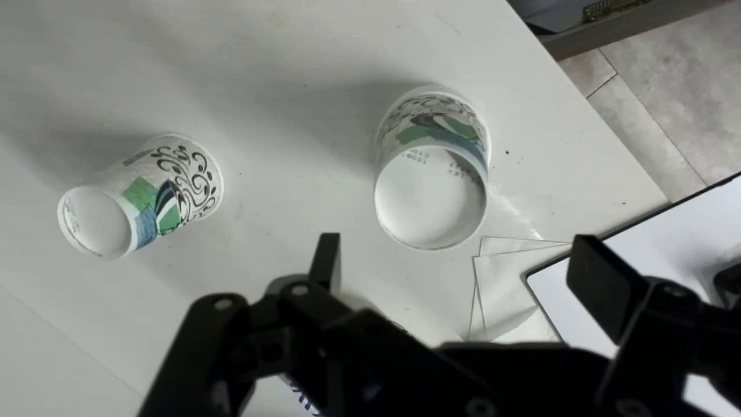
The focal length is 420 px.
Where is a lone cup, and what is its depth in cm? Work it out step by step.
Location: (174, 185)
Endpoints: (119, 161), (161, 237)
Apparent size = √((161 - 119)² + (237 - 161)²) = 87 px
Real size ≈ 6.7 cm
Distance from the camera = focal length · real size / apparent size = 420 · 6.7 / 87 = 32.3 cm
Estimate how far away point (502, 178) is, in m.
0.375
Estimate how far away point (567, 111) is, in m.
0.348
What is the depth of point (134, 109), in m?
0.394
